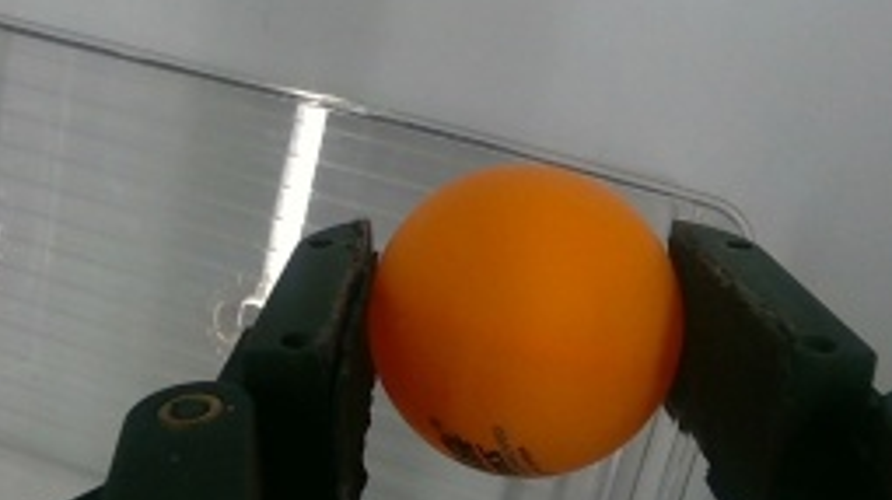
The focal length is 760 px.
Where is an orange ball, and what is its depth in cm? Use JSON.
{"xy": [522, 312], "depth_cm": 7.6}
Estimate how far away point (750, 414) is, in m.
0.072
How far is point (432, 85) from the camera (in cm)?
23.1
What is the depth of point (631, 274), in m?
0.083
